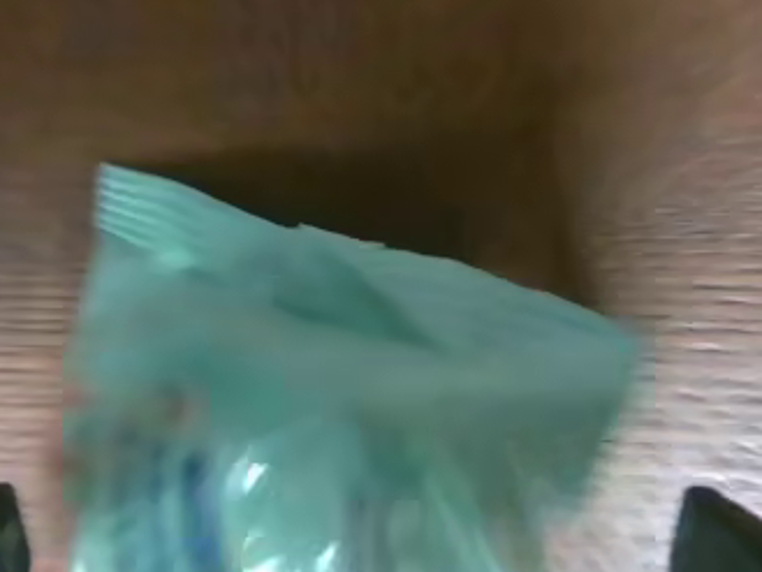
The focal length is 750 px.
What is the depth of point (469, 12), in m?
0.101
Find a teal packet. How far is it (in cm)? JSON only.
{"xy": [339, 390], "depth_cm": 10.4}
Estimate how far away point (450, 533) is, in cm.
10.6
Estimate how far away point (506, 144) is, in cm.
10.4
